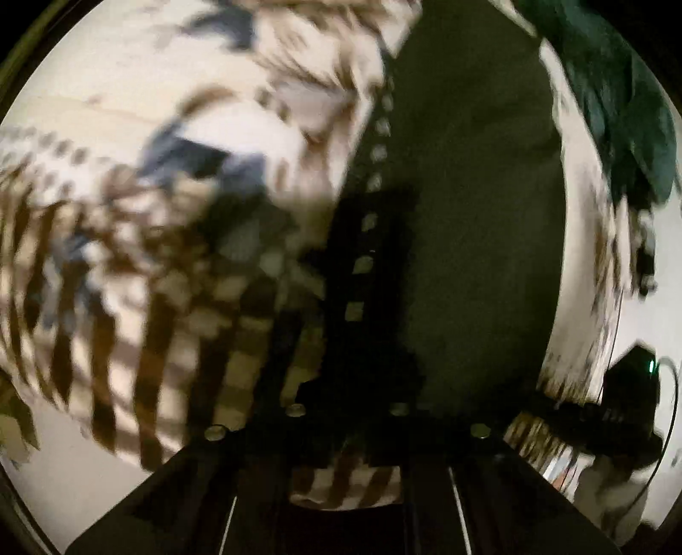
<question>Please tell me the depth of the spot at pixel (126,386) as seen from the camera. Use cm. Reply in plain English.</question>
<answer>Roughly 10 cm.</answer>
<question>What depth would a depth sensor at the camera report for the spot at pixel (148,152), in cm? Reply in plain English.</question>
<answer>Roughly 10 cm.</answer>
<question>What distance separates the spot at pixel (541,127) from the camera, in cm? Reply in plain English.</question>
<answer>Estimated at 20 cm.</answer>
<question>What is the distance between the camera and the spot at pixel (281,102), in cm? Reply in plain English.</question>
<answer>It's 13 cm away.</answer>
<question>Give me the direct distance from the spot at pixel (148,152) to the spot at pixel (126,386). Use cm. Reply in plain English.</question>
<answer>roughly 13 cm</answer>
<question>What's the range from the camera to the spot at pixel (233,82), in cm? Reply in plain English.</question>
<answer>The camera is 11 cm from the spot at pixel (233,82).</answer>
